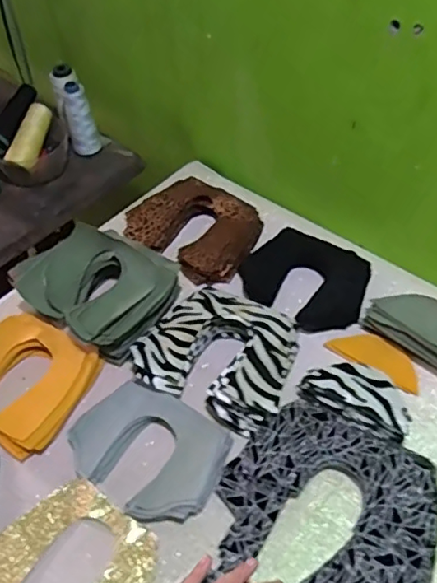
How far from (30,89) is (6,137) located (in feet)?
0.39

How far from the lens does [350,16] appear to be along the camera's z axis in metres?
0.58

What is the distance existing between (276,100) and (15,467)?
527mm

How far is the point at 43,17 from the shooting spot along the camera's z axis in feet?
3.10

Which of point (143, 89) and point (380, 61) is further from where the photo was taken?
point (143, 89)

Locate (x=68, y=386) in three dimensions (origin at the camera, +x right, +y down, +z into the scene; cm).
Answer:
(-16.5, 10.5, 62.6)

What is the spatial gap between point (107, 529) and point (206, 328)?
23.4cm

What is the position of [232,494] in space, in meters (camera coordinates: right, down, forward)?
(0.014, 0.198, 0.542)

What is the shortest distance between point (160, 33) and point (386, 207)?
0.38m

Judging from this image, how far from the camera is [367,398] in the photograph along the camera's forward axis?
1.883 ft

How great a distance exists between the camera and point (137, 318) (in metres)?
0.64

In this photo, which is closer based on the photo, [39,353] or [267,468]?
[267,468]

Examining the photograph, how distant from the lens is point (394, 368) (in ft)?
2.05

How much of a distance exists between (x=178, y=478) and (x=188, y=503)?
25mm

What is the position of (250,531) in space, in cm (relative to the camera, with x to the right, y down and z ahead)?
(3.0, 22.4, 51.8)

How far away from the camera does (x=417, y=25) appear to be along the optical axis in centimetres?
53.7

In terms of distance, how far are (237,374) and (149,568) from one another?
0.20 metres

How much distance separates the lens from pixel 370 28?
57.1cm

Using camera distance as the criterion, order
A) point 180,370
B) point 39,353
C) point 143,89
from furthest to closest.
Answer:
point 143,89, point 39,353, point 180,370

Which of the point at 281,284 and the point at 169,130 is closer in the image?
the point at 281,284

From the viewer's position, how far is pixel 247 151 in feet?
2.72

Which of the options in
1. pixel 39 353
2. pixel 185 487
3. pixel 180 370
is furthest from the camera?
pixel 39 353

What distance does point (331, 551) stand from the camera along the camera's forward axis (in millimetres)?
516
